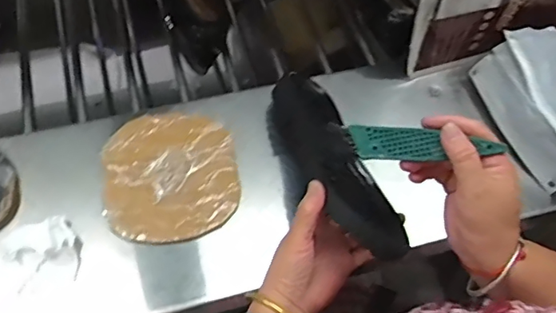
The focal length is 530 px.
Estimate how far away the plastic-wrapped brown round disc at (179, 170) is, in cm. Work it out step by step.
Edges: (102, 180), (240, 180)
Physical size across the view ≈ 14.8 cm
Size in pixels = 240 - 102 = 138 px
Depth = focal length × physical size / size in pixels = 530 × 14.8 / 138 = 56.8 cm
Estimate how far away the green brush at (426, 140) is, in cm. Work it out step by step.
Edges: (350, 141), (508, 150)
Physical size across the view ≈ 13.3 cm
Size in pixels = √((508 - 350)² + (150 - 141)²) = 158 px
Depth = focal length × physical size / size in pixels = 530 × 13.3 / 158 = 44.6 cm
